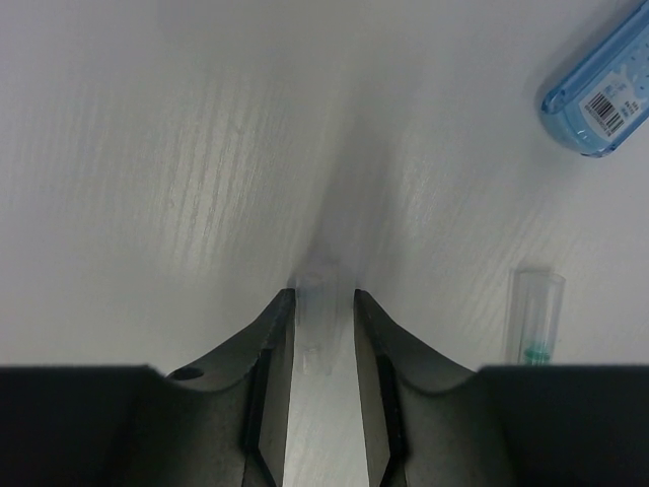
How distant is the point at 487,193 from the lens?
0.451 feet

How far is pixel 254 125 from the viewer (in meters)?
0.13

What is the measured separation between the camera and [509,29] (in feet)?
0.40

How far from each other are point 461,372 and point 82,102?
138 mm

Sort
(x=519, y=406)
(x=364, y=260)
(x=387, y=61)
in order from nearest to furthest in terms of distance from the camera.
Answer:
(x=519, y=406) → (x=387, y=61) → (x=364, y=260)

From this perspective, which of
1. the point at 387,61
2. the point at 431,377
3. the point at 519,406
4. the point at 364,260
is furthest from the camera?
the point at 364,260

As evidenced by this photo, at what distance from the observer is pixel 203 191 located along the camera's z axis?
0.451 feet

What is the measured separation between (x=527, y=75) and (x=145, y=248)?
143 mm

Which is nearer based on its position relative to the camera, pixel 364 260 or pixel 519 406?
pixel 519 406

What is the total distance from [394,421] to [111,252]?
0.12m

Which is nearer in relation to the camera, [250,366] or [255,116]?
[250,366]

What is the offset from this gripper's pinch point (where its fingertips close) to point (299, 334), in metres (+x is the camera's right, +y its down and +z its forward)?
(-0.009, 0.014, 0.006)

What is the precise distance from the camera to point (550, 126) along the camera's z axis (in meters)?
0.13

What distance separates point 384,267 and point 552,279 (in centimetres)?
6.3

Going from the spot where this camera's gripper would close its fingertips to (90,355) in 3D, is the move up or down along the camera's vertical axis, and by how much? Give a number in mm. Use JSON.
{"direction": "down", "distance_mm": 24}

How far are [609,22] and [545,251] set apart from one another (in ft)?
0.24

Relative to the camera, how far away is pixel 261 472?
74mm

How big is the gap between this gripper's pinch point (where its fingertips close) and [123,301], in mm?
77

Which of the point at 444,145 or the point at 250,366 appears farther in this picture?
the point at 444,145

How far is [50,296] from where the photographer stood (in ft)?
0.49

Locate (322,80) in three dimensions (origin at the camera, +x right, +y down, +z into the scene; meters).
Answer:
(-0.002, -0.053, 0.126)

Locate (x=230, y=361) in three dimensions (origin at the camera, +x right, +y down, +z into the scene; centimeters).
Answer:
(-2.0, 2.3, 8.1)

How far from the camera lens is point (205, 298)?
0.15 meters

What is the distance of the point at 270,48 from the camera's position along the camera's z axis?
12.3 cm

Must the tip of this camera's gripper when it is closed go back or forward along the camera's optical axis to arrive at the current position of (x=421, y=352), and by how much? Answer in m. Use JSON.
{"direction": "back", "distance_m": 0.062}

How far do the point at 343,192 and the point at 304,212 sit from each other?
0.01 meters

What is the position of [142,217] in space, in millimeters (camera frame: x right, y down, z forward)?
(-66, -11, 140)
